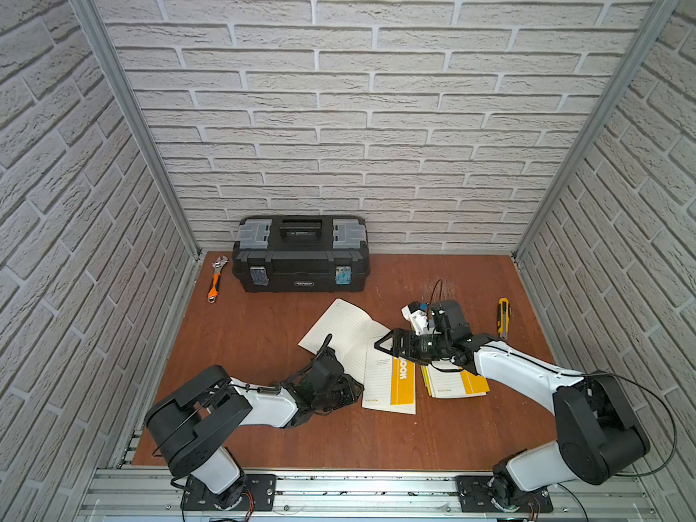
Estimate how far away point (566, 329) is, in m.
1.02
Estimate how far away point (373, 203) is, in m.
1.11
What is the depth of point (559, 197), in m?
1.05
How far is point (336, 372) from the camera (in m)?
0.71
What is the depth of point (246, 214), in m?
1.15
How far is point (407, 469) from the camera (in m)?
0.79
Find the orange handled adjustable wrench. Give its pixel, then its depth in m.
(214, 288), 1.109 m
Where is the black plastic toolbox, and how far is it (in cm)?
(271, 253), 98.0 cm
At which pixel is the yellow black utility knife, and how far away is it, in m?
(504, 304), 1.074 m
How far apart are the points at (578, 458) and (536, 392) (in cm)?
9.6
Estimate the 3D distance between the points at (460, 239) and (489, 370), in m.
0.71
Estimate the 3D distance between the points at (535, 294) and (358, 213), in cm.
67.6
